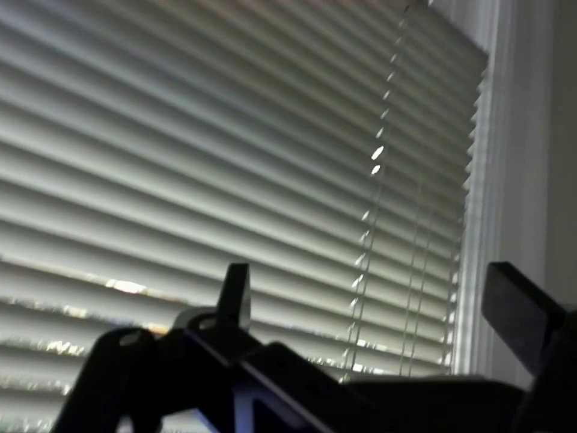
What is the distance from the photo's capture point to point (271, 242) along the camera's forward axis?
0.338 meters

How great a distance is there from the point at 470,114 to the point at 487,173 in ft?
0.236

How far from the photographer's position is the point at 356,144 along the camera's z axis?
0.394 m

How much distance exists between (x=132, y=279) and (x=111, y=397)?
0.677 feet

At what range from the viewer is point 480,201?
46.1cm

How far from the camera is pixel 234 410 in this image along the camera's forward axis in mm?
98

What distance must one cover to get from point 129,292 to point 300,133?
0.592 feet

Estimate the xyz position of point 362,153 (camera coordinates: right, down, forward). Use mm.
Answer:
(67, -57, 396)

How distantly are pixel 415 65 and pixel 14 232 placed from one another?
1.239 feet

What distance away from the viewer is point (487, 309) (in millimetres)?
159

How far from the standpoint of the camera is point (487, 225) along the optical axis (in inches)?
17.93

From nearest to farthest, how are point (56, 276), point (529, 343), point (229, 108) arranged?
point (529, 343)
point (56, 276)
point (229, 108)

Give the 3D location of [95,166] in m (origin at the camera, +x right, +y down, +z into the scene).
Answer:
(-0.122, -0.032, 0.277)

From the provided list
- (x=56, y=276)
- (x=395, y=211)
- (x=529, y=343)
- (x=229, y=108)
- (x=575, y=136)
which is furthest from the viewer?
(x=575, y=136)

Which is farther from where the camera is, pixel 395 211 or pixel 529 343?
pixel 395 211

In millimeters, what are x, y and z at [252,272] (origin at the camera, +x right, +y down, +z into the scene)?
(-27, 41, 327)

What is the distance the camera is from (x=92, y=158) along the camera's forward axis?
0.907 feet

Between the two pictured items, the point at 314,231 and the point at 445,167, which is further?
the point at 445,167

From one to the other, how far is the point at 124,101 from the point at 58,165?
0.195 feet

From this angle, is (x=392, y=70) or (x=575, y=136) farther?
(x=575, y=136)

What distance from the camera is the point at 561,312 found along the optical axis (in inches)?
4.88

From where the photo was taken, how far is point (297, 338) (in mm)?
340

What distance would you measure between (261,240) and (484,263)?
24.6 cm
